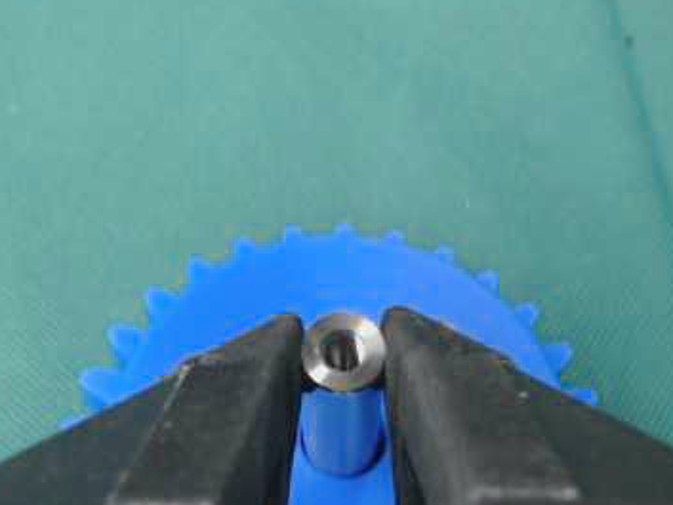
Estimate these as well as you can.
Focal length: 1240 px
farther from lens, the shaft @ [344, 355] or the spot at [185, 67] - The spot at [185, 67]
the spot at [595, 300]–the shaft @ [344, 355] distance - 0.073 metres
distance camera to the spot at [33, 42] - 0.229 metres
